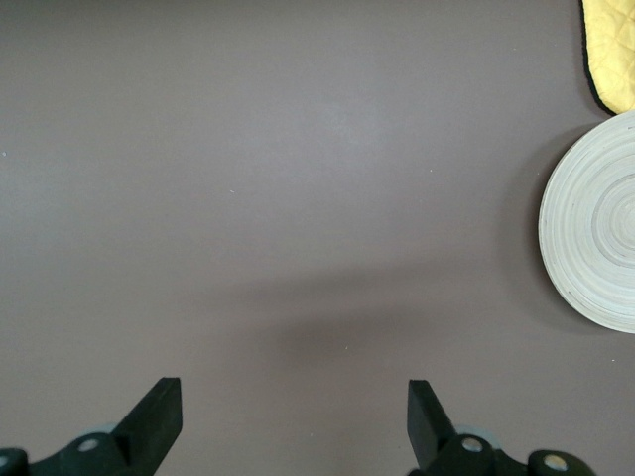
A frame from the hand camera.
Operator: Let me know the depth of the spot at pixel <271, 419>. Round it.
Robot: about 23 inches
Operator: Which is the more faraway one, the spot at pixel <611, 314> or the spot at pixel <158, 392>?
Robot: the spot at pixel <611, 314>
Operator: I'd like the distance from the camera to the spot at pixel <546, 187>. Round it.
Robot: about 20 inches
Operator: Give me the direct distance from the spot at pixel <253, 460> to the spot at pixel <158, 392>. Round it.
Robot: about 21 inches
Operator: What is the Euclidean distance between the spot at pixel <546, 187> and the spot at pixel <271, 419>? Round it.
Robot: about 20 inches
